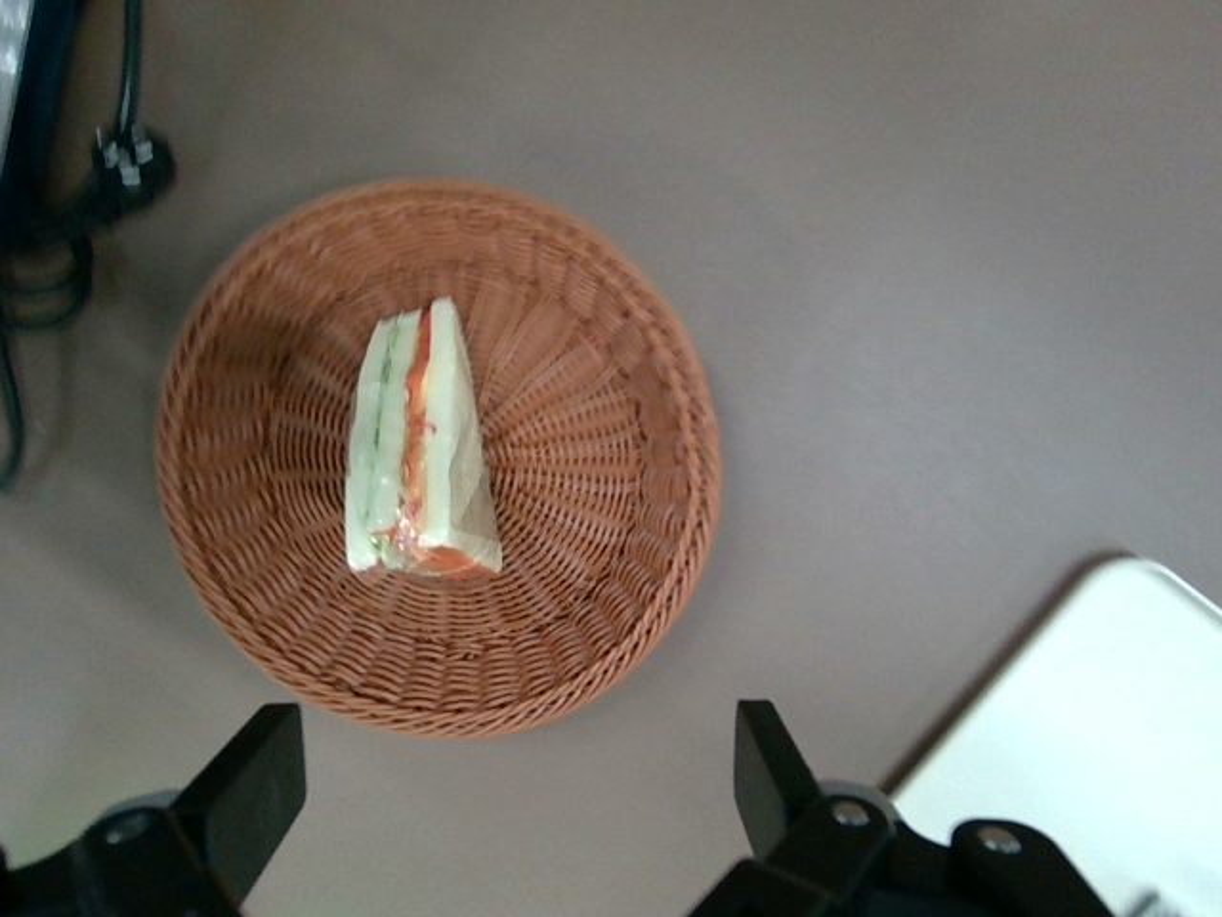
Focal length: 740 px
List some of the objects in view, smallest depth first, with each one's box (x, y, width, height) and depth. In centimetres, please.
1. wrapped sandwich: [346, 298, 156, 279]; 32.9 cm
2. brown wicker basket: [157, 181, 565, 555]; 42.1 cm
3. white tray: [894, 560, 328, 357]; 45.3 cm

